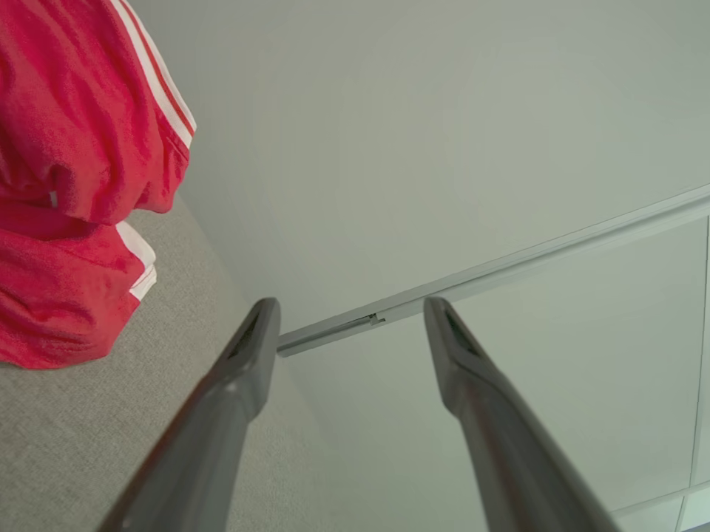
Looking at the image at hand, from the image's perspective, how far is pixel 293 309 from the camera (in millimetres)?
781

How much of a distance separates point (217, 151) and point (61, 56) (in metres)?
0.499

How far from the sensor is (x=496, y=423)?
0.070 meters

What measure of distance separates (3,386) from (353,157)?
1.853 feet

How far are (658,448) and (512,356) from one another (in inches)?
19.92

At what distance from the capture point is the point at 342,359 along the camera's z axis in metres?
0.861

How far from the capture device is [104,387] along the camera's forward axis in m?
0.209

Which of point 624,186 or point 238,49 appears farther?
point 624,186

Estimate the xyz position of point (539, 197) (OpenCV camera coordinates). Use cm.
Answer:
(34.7, -12.9, 68.3)

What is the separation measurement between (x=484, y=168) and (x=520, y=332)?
14.69 inches

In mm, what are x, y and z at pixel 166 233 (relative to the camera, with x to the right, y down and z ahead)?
(-172, -29, 334)

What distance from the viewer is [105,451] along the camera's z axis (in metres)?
0.195

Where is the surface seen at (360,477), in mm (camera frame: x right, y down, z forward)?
(15, 586, 1024)

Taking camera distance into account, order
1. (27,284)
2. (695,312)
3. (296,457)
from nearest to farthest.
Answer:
1. (27,284)
2. (296,457)
3. (695,312)

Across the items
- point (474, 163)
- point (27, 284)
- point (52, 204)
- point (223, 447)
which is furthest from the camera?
point (474, 163)

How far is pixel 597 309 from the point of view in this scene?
76.5cm

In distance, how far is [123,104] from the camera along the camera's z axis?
7.12 inches

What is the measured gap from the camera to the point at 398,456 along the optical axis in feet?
3.274

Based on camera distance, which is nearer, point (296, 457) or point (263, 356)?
point (263, 356)

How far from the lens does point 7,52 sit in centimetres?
12.8

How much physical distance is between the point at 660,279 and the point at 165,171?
898 millimetres

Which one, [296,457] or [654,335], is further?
[654,335]

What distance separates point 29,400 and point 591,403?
1.026m
